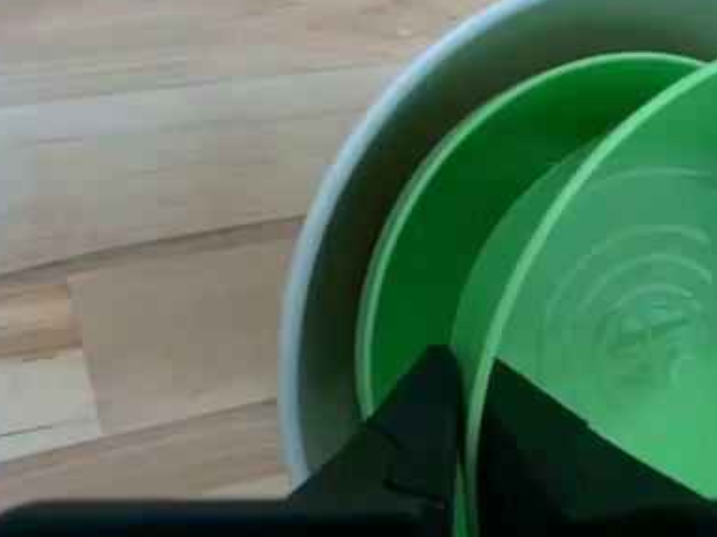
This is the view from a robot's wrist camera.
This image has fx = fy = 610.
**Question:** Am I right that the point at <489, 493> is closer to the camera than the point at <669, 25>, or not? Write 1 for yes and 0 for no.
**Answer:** 1

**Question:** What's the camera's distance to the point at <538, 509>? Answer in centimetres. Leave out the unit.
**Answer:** 6

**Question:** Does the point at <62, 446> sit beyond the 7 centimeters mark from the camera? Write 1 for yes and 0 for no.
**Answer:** 1

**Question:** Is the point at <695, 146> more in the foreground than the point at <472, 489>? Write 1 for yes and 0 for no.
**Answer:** 0

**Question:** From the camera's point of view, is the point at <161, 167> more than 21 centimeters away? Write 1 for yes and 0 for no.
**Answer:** 0

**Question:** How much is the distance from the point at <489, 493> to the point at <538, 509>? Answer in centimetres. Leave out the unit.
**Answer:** 2

